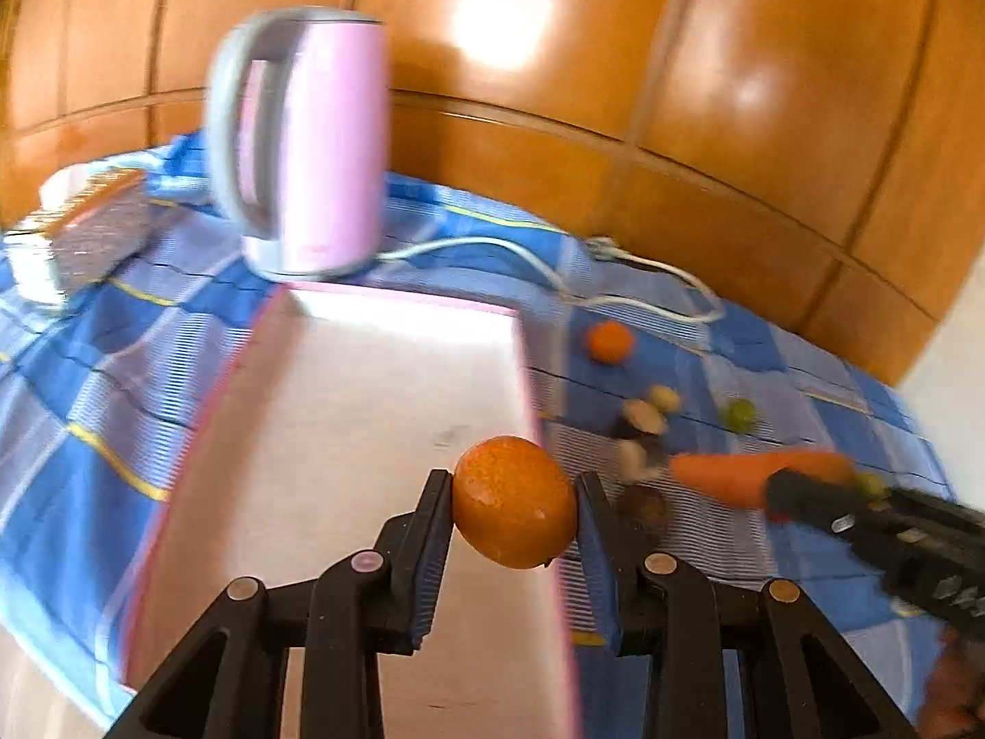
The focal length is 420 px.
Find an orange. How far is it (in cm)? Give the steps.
Pixel: (513, 500)
Edge pixels: (469, 542), (556, 463)
Span in pixels = √((556 - 469)² + (542 - 463)²) = 118 px
Physical span ≈ 3.2 cm
Depth = focal length · physical span / span in pixels = 420 · 3.2 / 118 = 11.4 cm
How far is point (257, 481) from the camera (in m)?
0.198
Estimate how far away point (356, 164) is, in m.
0.308
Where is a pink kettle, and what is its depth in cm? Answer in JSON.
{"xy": [296, 118], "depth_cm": 24.7}
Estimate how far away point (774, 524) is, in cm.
27.3
